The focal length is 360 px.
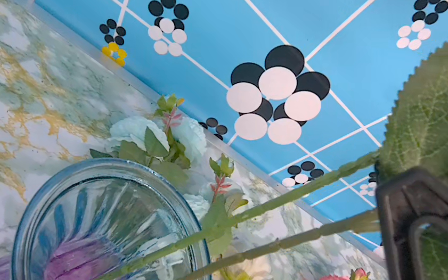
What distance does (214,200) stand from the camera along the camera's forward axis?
0.451 meters

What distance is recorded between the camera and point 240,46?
0.521m

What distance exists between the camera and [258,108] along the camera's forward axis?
0.591 metres

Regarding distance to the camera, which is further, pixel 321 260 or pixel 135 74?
pixel 321 260

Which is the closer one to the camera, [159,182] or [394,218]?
[394,218]

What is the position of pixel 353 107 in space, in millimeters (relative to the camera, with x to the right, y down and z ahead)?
(196, -45, 568)

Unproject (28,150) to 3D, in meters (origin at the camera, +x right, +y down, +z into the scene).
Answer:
(-0.218, 0.011, 0.385)

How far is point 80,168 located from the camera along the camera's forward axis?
16.6cm

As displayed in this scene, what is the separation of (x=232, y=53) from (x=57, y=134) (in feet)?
0.861

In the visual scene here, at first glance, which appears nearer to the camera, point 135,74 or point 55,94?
point 55,94

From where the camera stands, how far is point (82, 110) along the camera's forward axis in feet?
1.506

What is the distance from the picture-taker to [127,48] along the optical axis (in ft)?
1.776

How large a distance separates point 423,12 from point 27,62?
484 millimetres

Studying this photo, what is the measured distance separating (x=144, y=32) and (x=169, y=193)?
0.373m

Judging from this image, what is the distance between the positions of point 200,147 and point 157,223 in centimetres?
28.5

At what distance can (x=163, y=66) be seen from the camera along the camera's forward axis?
21.99 inches

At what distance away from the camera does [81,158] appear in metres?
0.424

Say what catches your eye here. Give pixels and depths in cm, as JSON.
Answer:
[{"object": "vase", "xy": [22, 265], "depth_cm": 13.4}]
